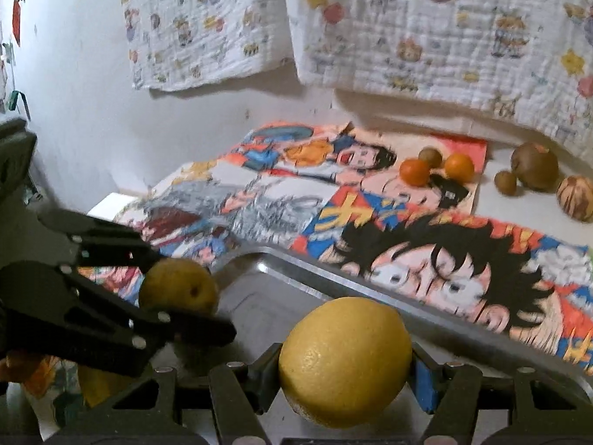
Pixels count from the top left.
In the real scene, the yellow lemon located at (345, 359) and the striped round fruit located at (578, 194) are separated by 309 millimetres, point to point.
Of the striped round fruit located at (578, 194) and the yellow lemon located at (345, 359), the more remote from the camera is the striped round fruit.
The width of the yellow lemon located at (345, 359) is 49 millimetres.
